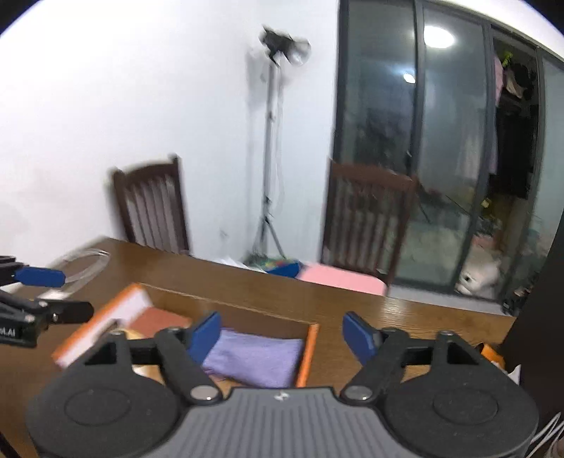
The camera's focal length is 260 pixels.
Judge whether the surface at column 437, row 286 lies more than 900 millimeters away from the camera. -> yes
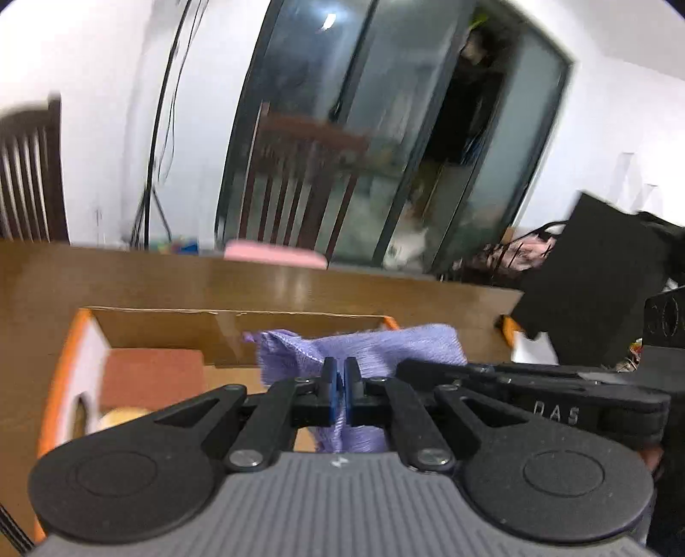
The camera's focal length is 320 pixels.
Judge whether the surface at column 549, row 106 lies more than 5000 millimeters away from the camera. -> no
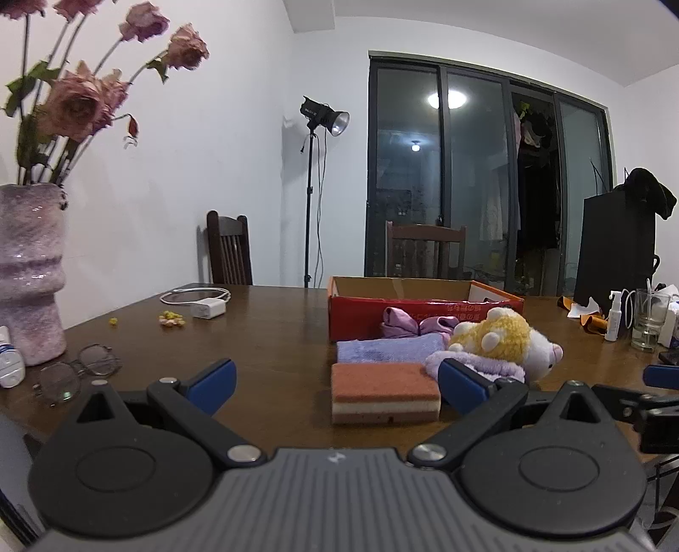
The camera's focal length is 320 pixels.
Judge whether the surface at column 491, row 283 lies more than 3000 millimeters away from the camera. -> no
